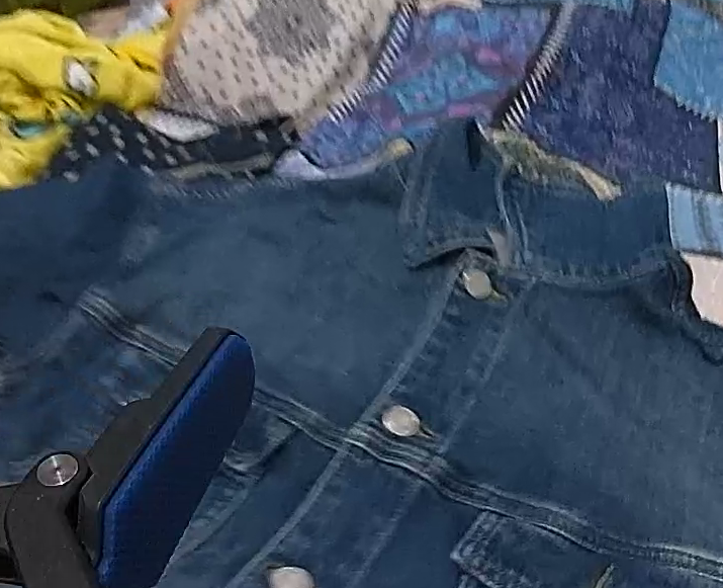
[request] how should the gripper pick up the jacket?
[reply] pinch a fold of cloth and lift slowly
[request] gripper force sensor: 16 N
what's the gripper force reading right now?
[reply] 16 N
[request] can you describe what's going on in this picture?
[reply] a buttoned garment is spread out on top of patterned fabric with lots of different patches. there's a bright yellow cloth bunched up in the top left corner. a black gripper finger with a blue pad reaches in from the lower left.
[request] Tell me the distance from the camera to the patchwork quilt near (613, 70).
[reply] 22.3 inches
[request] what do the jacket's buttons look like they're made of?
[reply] metal, by the look of it
